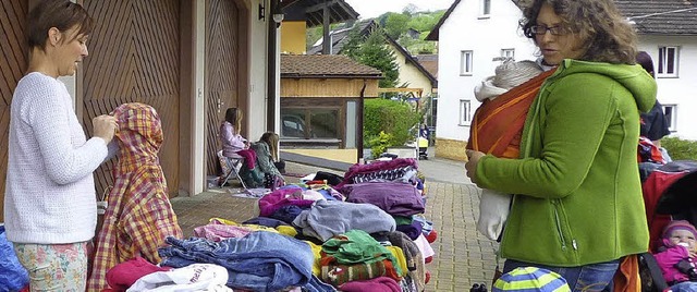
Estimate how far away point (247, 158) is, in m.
11.92
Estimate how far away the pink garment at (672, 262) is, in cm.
378.1
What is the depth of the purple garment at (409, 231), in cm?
435.2
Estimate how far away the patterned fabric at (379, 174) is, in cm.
522.7
